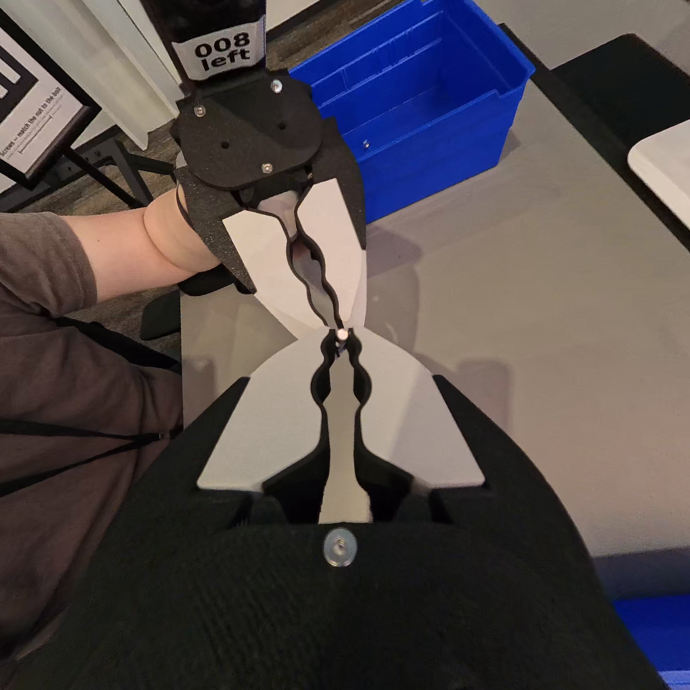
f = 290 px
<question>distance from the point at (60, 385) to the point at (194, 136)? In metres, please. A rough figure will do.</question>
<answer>~0.34 m</answer>
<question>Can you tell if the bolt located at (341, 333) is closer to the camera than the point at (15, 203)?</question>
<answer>yes</answer>
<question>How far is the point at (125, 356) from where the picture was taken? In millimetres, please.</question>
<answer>654 mm or so.</answer>
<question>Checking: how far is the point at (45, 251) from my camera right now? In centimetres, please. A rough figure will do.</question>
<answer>32 cm, roughly.</answer>
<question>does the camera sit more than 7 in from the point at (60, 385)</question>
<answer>yes</answer>
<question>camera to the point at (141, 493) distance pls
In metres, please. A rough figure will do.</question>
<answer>Roughly 0.06 m from the viewpoint.</answer>
